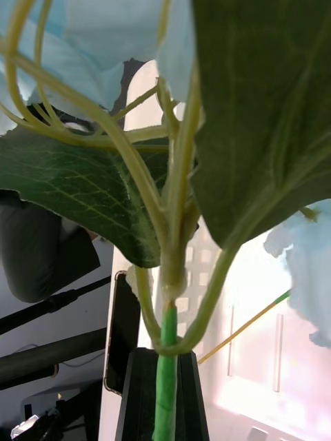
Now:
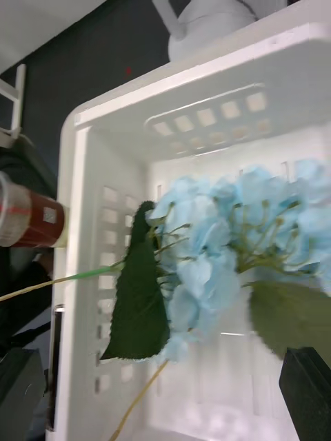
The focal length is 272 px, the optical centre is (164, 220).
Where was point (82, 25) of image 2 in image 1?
out of view
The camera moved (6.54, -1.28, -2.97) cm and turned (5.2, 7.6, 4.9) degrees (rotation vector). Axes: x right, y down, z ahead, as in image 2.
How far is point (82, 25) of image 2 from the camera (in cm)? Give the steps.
Same point in image 1: out of view, so can't triangulate
Estimated depth ~ 134.0 cm
